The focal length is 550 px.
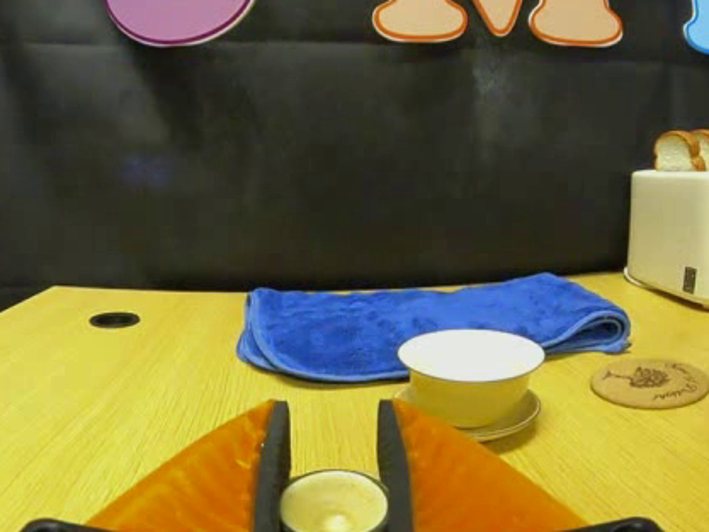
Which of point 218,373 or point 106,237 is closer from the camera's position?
point 218,373

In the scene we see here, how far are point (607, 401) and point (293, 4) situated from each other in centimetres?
56.2

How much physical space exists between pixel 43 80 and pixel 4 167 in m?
0.138

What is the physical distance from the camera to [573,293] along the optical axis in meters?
0.492

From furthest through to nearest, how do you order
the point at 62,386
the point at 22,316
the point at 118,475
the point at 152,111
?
the point at 152,111
the point at 22,316
the point at 62,386
the point at 118,475

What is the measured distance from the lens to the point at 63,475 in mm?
250

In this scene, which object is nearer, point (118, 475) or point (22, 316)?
point (118, 475)

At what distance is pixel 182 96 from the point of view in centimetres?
58.6

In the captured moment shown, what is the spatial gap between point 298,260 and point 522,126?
1.094ft

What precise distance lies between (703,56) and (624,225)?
0.999 feet

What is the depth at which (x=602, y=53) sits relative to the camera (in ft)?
1.976

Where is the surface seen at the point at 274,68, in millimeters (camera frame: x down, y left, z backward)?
(-256, 92, -582)

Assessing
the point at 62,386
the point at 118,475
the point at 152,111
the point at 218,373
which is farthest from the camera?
the point at 152,111

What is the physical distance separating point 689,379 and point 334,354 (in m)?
0.275

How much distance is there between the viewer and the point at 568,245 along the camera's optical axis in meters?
0.677

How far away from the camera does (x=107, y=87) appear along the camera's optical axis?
57.5cm

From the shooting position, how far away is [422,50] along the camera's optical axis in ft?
1.925

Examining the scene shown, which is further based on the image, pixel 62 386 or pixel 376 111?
pixel 376 111

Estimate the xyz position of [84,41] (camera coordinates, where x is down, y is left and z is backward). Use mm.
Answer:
(-301, 336, -555)

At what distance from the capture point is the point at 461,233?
661mm

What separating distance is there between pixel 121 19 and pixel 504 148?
0.504m

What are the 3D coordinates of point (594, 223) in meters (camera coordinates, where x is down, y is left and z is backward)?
(-0.053, -0.317, -0.669)

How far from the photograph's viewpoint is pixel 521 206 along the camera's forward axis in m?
0.655
